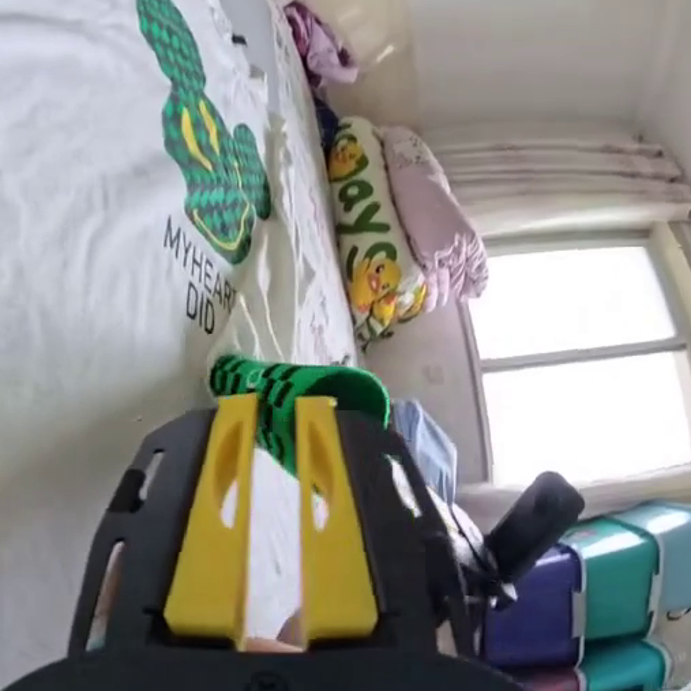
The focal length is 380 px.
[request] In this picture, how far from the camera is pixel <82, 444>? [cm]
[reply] 11.6 centimeters
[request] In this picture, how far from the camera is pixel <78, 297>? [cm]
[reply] 12.9 centimeters
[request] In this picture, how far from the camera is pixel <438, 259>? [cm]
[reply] 148.0 centimeters
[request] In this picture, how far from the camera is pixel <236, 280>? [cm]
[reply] 31.2 centimeters
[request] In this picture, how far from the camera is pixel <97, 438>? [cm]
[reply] 12.6 centimeters
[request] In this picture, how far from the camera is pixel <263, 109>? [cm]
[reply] 53.8 centimeters
